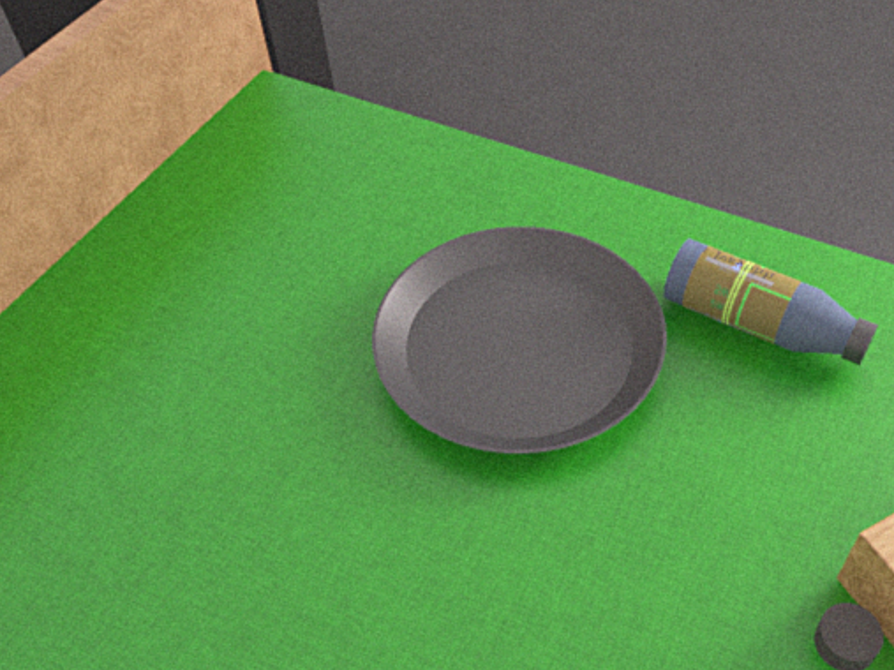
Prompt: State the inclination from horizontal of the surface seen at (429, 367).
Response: 0 degrees

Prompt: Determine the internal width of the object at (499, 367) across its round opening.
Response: 19.8 cm

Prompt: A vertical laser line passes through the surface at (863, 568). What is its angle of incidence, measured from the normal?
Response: 90 degrees

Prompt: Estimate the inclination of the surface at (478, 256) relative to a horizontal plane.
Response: 37 degrees

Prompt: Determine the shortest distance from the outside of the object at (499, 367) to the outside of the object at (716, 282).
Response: 0.7 cm

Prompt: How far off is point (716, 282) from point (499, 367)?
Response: 16.0 cm

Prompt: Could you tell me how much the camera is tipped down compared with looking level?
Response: 50 degrees

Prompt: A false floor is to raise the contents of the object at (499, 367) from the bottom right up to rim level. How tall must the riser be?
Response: 1.6 cm

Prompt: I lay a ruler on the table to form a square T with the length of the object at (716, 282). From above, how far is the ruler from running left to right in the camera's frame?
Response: 52 degrees

